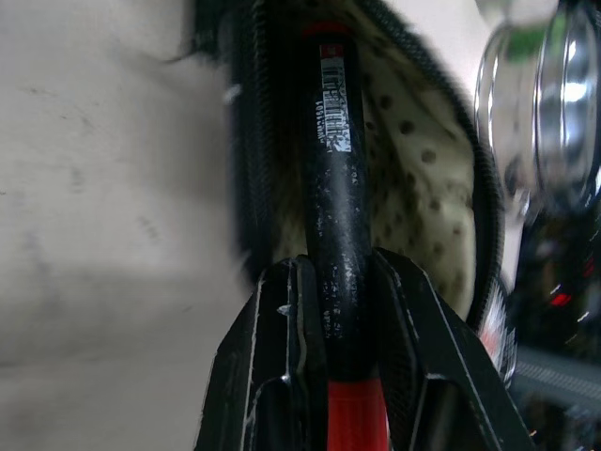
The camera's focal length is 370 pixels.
Camera-wise, the spot at (84, 308) or the grid pouch at (413, 178), which is closer?
The grid pouch at (413, 178)

Can you tell if the red marker at (335, 187) is closer to the camera than the spot at (107, 98)?
Yes

how far away is the spot at (146, 52) from the camera in this shot
Round it. Write numbers in words.
Fourteen centimetres

Is the spot at (494, 245) in front of the spot at (70, 58), as seen from the camera?
Yes

From this vantage point, how far off is the spot at (514, 82)? Round it. Write numbers in words.
Thirty-four centimetres

